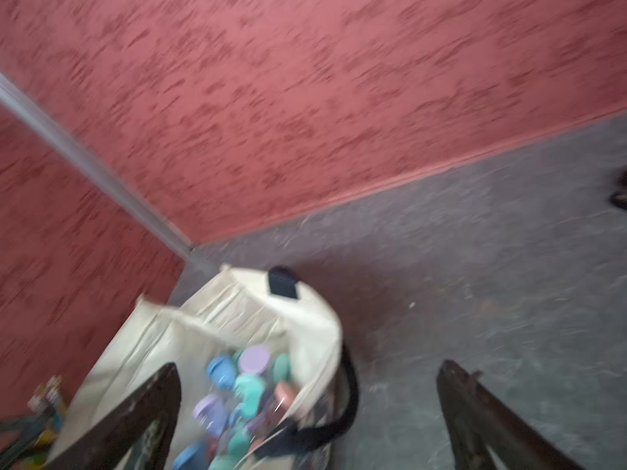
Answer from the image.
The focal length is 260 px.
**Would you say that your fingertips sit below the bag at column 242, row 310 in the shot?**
yes

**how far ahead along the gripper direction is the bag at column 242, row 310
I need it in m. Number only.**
0.224

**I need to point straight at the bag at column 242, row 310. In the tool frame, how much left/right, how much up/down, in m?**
left by 0.090; down by 0.173

